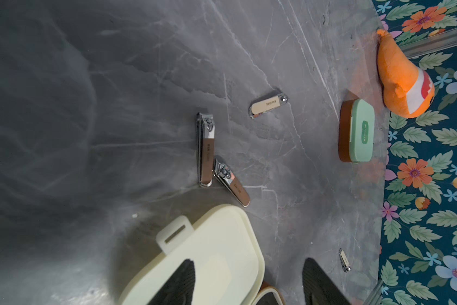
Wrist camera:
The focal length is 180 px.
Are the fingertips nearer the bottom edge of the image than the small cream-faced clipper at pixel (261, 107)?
Yes.
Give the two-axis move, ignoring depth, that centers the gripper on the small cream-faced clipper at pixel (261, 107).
Right 0.010 meters, then up 0.052 meters.
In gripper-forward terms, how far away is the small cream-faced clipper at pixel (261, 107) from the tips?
0.135 meters.
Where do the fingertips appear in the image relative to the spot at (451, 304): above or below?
Above.
